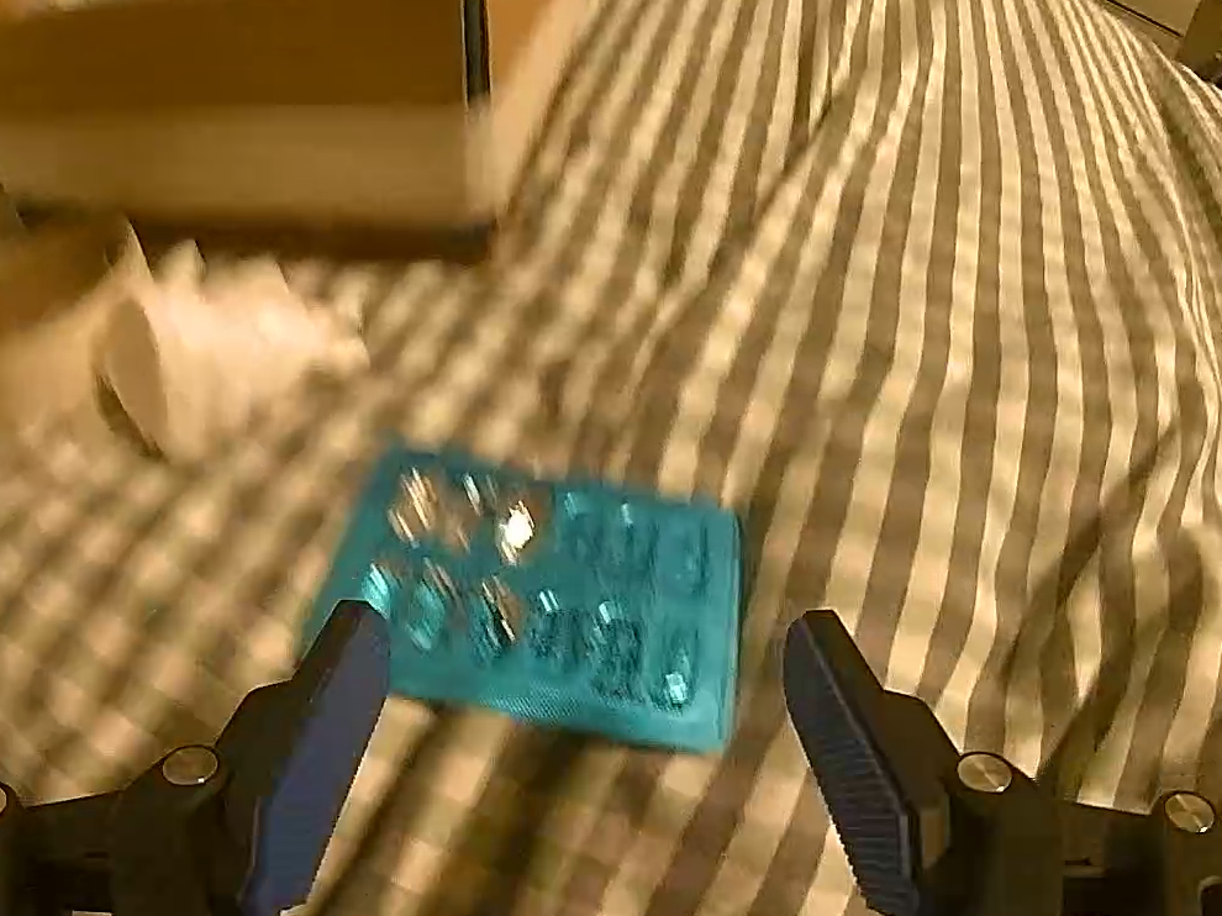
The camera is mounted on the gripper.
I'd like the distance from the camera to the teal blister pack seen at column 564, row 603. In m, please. 0.166 meters
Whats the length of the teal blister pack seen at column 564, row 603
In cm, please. 9.4 centimeters
